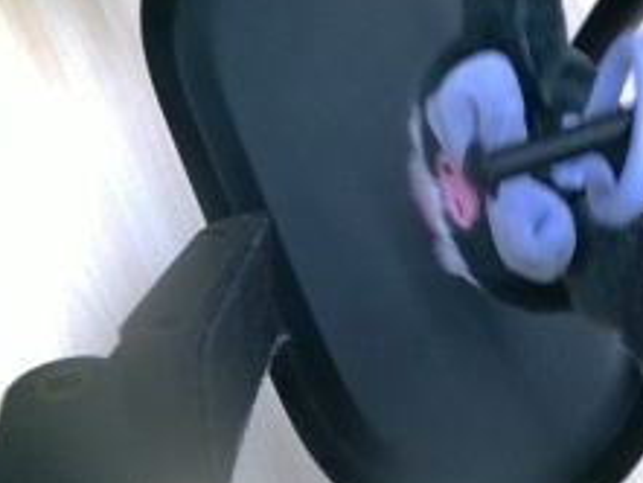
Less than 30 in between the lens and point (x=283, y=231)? Yes
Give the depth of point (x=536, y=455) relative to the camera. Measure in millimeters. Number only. 259
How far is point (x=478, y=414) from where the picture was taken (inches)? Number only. 10.4
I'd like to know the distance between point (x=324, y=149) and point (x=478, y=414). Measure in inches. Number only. 5.2
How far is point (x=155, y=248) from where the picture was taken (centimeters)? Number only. 29.7
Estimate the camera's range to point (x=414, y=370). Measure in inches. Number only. 10.7
